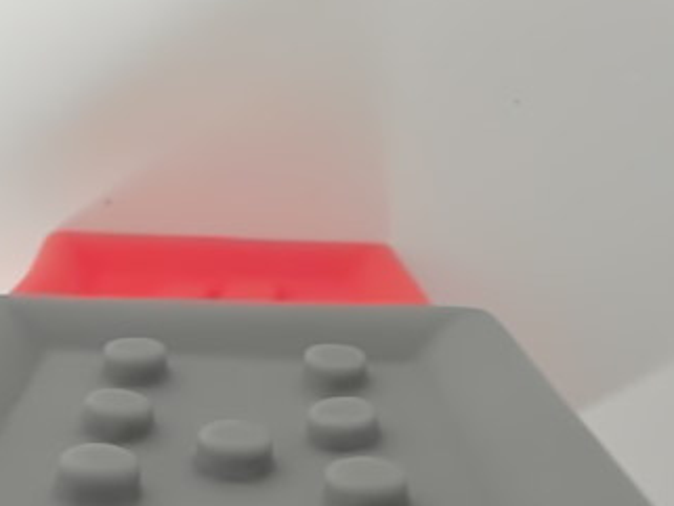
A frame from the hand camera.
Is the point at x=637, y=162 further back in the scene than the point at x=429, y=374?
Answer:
Yes.
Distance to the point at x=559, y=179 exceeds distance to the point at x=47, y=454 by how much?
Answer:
83mm.
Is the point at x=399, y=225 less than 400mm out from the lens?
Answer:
Yes.
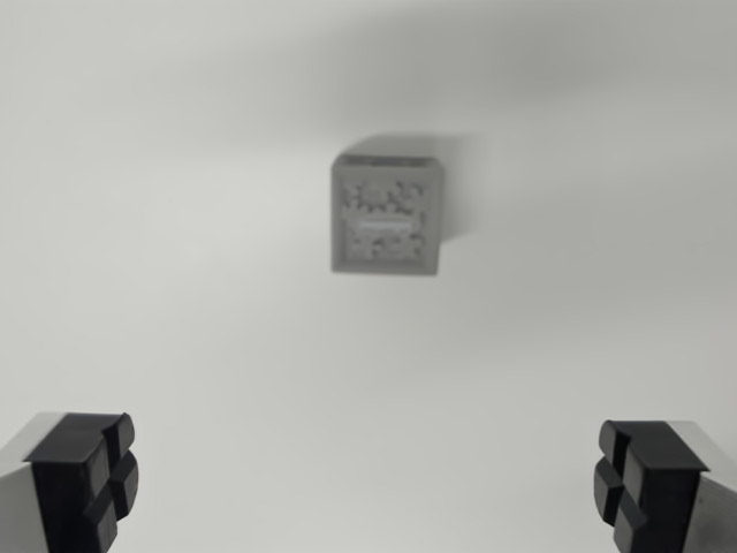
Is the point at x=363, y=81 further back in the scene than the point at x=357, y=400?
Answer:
No.
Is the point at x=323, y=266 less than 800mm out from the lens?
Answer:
Yes.
